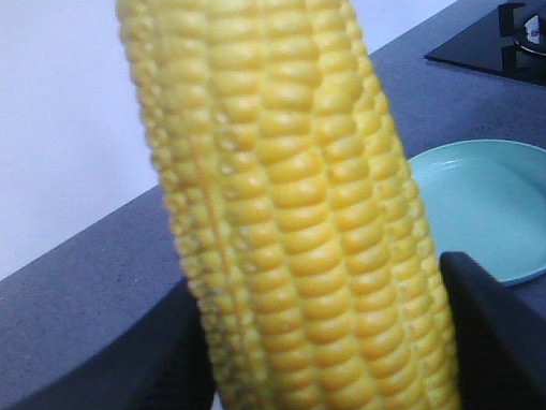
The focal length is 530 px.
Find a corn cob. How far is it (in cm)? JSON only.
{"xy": [305, 244], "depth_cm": 8.2}
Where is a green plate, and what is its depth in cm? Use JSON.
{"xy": [507, 204], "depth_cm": 51.2}
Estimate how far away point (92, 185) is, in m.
0.682
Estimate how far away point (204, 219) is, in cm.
8.5
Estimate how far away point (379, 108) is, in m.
0.094
